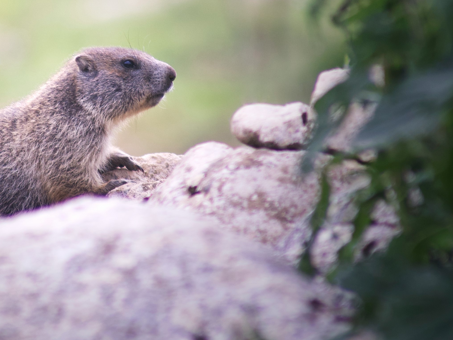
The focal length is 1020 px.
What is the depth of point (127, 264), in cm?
60.5
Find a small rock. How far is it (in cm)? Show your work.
Pixel: (272, 125)
Edge pixels: (230, 126), (311, 125)
Span in pixels = √((311 − 230)² + (126 − 125)²) = 81 px
Physical span ≈ 7.0 cm
Depth = focal length × physical span ÷ span in pixels = 1020 × 7.0 ÷ 81 = 88.1 cm
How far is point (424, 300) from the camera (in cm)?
46.7
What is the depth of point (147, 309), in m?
0.579
